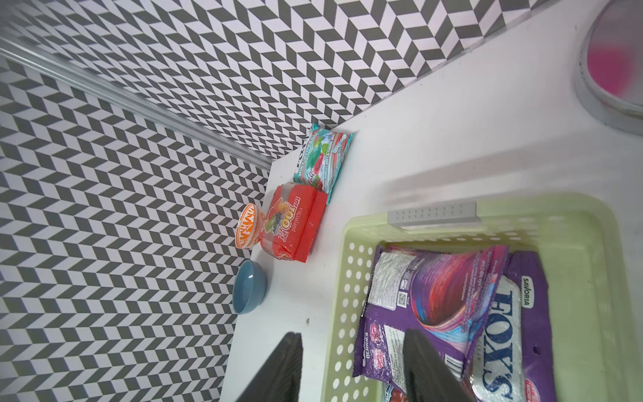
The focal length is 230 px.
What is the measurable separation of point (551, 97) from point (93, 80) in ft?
2.575

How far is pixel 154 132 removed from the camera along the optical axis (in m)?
0.550

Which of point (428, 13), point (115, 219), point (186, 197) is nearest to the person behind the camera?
point (428, 13)

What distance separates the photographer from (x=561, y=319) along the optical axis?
0.573ft

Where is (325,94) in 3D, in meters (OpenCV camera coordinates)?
(-0.024, -0.208, 0.431)

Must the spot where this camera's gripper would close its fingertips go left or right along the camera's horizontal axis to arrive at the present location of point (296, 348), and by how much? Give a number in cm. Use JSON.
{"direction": "left", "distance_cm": 2.1}

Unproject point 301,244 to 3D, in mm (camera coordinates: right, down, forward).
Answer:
(-69, 61, 424)

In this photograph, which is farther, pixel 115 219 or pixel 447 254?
pixel 115 219

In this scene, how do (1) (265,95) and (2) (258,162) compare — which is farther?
(2) (258,162)

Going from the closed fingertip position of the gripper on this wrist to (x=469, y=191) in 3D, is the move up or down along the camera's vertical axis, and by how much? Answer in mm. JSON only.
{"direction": "up", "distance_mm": 71}

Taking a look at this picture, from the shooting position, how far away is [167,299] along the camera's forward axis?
55.0 centimetres

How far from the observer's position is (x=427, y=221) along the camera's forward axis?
0.201 meters

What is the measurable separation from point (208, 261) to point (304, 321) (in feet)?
1.230

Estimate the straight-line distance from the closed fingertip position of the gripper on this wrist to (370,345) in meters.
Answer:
0.170

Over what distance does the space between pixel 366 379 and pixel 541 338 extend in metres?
0.183

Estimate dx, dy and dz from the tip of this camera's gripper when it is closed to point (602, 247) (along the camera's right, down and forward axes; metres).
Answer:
(0.144, -0.032, 0.031)

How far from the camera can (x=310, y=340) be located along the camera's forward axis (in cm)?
37.2

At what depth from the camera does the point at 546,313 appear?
175 mm

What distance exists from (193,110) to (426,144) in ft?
1.787

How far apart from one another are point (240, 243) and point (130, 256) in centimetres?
23.4

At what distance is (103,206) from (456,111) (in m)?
0.702

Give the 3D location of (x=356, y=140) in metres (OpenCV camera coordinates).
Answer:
(0.036, -0.125, 0.432)

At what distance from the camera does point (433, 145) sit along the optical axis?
30.9cm

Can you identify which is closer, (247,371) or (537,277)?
(537,277)

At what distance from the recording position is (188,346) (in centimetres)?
57.3

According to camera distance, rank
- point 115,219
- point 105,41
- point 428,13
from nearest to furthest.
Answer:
point 428,13 → point 105,41 → point 115,219

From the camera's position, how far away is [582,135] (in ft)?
0.661
